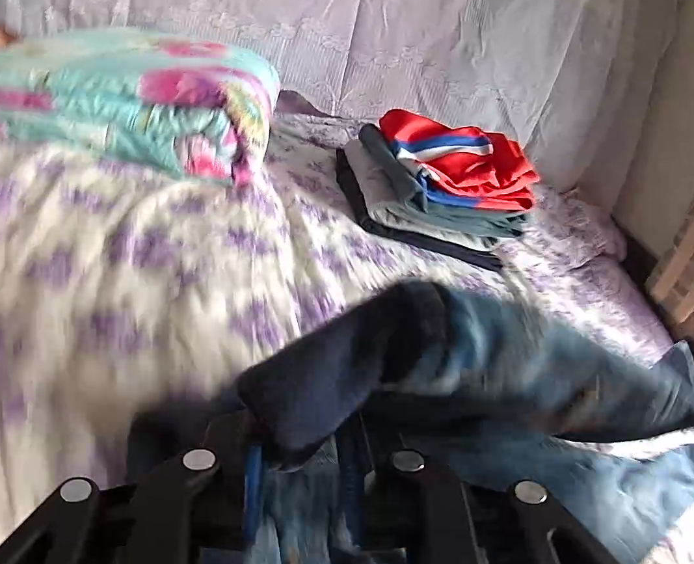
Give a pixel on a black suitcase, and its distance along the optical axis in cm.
No black suitcase in this image.
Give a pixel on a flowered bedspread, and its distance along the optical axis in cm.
<57, 263>, 22.8 centimeters
